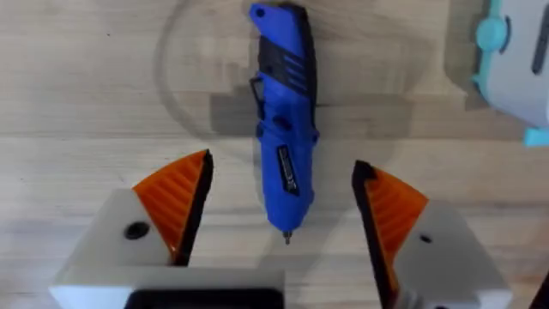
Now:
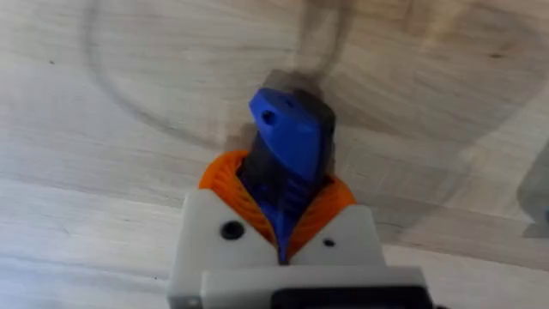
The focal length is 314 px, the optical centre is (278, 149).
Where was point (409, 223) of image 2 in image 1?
[377, 115]
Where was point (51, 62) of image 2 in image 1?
[108, 34]
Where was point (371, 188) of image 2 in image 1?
[340, 89]
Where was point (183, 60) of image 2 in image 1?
[192, 14]
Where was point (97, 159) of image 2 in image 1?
[142, 106]
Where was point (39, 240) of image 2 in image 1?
[103, 193]
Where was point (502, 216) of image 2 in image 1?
[442, 94]
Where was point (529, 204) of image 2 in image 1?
[458, 79]
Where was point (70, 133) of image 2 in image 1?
[123, 87]
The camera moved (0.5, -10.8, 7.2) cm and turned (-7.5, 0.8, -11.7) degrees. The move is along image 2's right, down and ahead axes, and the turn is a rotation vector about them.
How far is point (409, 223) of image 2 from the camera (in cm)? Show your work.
Match in image 1: (377, 115)
Lens distortion: small
With the camera's turn undone = (377, 115) rotated by (7.5, -0.8, 11.7) degrees = (383, 94)
Shift in y = 94 − 223 = -129 px
Pixels from centre = 94 − 149 = -55 px
Depth = (focal length × move down − pixels from centre × move ahead) ÷ shift = (314 × (-10.8) − (-55) × 7.2) ÷ (-129) = (-3391.2 − (-396)) ÷ (-129) = -2995.2 ÷ (-129) = 23.2 cm
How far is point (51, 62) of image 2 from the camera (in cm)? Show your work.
Match in image 1: (108, 34)
Lens distortion: small
With the camera's turn undone = (108, 34) rotated by (7.5, -0.8, 11.7) degrees = (124, -52)
Shift in y = -52 − 62 = -114 px
Pixels from centre = -52 − 149 = -201 px
Depth = (focal length × move down − pixels from centre × move ahead) ÷ shift = (314 × (-10.8) − (-201) × 7.2) ÷ (-114) = (-3391.2 − (-1447.2)) ÷ (-114) = -1944 ÷ (-114) = 17.1 cm
